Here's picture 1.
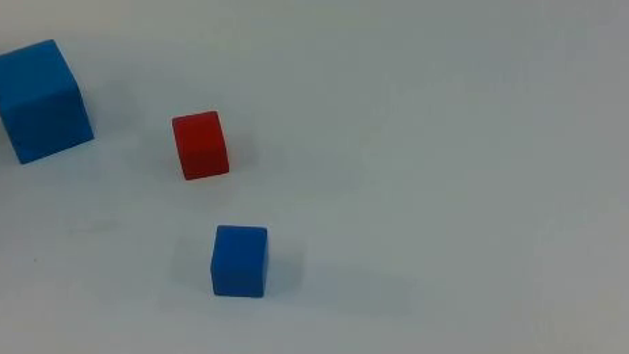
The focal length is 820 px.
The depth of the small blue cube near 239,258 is 444 mm.
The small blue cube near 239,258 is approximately 31 mm in width.
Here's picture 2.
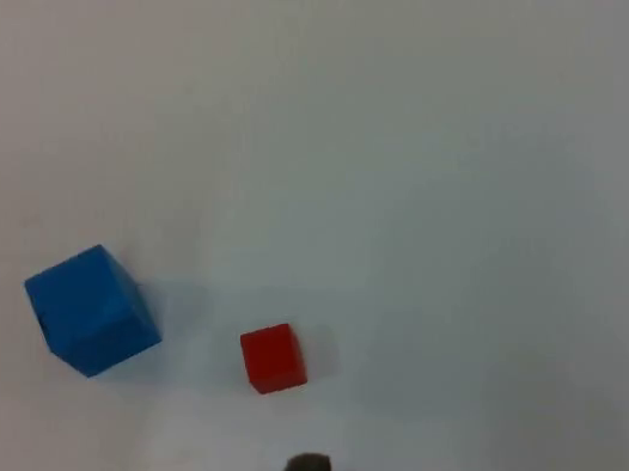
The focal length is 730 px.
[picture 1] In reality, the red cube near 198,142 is 29 mm wide.
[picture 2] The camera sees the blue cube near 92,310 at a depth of 406 mm.
